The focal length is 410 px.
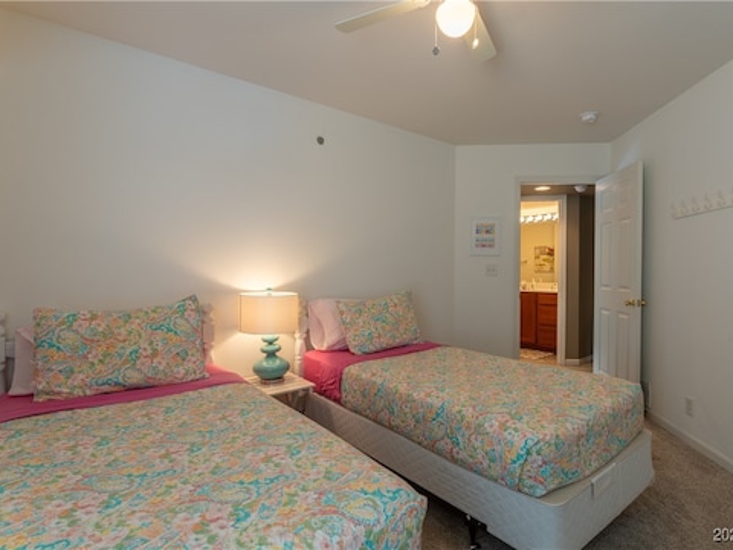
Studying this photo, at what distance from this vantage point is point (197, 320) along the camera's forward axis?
2245 mm

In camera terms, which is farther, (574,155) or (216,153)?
(574,155)

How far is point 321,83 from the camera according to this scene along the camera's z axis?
9.02ft

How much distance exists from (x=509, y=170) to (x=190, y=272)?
9.45 feet

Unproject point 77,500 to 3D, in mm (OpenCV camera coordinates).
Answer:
(-710, 559, 1109)

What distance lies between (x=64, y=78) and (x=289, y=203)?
4.32 feet

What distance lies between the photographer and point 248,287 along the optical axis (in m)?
2.82

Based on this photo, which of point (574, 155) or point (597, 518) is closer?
point (597, 518)

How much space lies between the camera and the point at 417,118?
10.8ft

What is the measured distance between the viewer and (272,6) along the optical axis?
6.46 feet

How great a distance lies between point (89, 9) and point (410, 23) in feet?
4.97

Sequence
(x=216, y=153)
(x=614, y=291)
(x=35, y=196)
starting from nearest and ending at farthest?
(x=35, y=196) < (x=216, y=153) < (x=614, y=291)

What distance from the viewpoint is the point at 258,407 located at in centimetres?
175

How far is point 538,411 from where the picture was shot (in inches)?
64.3

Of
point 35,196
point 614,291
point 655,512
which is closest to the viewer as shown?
point 655,512

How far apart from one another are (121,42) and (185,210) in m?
0.93

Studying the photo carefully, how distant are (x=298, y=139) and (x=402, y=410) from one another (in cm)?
202

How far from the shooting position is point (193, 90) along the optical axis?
2610mm

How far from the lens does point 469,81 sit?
102 inches

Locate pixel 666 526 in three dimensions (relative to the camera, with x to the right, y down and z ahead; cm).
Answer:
(137, 115, 176)

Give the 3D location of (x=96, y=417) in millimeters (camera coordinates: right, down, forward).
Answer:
(-1009, 541, 1685)

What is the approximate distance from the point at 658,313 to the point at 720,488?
1253 millimetres
